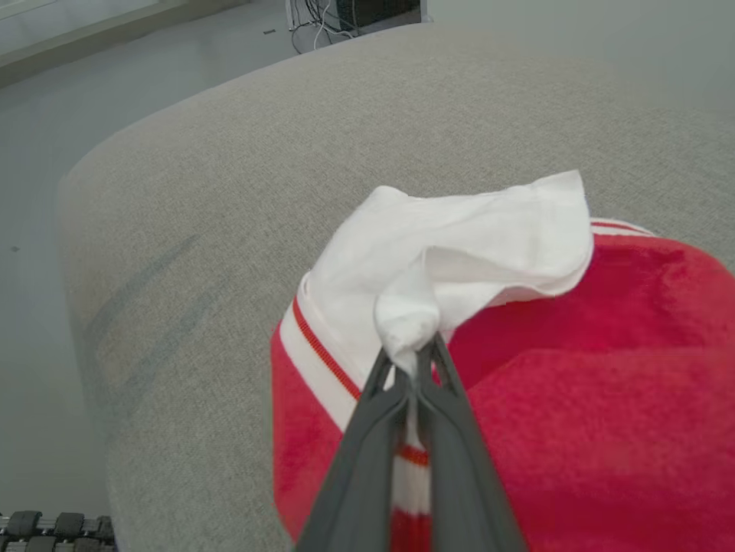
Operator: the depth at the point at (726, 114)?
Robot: The camera is 24.1 centimetres from the point at (726, 114).
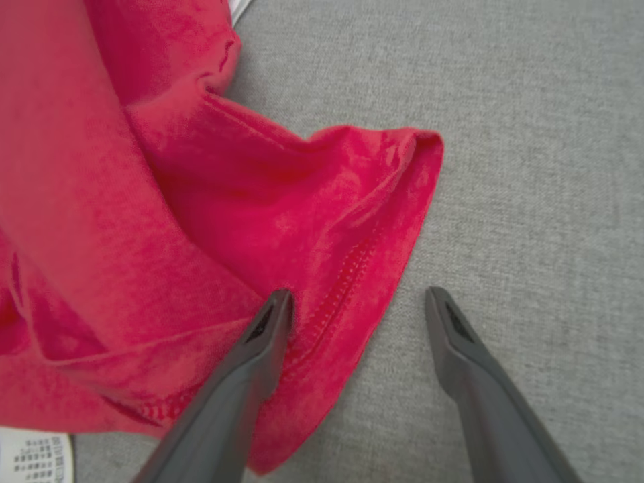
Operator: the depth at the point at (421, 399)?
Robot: The camera is 8.5 centimetres from the point at (421, 399).
